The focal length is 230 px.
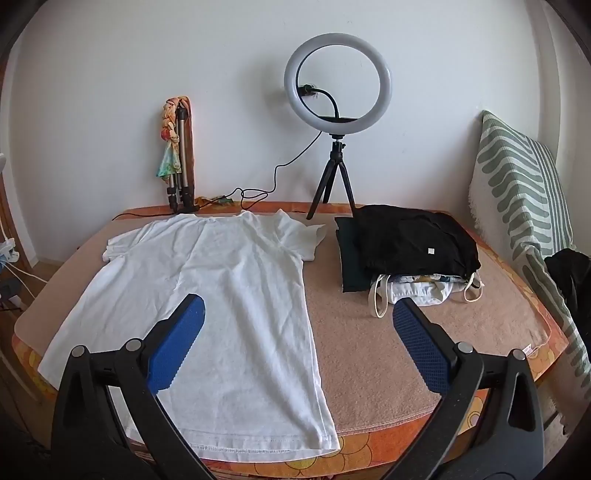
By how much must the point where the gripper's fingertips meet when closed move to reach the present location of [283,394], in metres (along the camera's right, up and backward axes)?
(-0.014, -0.131, -0.064)

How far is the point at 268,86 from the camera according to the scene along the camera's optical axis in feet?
1.71

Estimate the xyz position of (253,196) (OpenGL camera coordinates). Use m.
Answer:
(-0.128, 0.110, -0.673)

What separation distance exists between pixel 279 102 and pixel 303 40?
0.20 m

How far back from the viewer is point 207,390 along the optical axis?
18.8cm

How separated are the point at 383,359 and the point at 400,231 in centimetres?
21.5

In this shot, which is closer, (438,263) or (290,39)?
(438,263)

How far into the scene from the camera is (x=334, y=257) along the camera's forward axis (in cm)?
42.3

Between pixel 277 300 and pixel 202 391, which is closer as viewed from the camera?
pixel 202 391

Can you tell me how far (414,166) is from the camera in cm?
62.9

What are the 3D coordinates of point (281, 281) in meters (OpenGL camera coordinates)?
(-0.023, -0.077, -0.359)

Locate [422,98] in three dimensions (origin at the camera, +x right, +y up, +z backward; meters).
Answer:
(0.382, 0.408, -0.523)

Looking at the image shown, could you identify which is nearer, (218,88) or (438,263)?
(438,263)

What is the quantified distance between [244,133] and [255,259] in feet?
1.23

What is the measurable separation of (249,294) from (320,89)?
0.49m

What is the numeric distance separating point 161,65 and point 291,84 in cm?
41.8

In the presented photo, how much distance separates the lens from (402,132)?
580mm

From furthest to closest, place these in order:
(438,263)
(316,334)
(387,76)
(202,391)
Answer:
(387,76) → (438,263) → (316,334) → (202,391)

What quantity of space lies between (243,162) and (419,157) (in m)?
0.54

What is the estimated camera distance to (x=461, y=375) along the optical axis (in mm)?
48

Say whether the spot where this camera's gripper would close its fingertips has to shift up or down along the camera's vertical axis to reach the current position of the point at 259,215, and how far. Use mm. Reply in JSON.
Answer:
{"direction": "up", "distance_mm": 81}

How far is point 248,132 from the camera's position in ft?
1.90

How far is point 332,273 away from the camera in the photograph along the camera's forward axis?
38.1cm

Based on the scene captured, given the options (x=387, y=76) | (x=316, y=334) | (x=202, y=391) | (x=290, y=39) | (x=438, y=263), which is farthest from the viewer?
(x=290, y=39)

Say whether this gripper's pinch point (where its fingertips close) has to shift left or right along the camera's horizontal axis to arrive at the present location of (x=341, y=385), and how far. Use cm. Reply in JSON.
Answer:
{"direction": "right", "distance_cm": 4.8}

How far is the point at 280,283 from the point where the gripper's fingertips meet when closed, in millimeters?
231

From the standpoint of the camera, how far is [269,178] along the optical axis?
0.65 metres
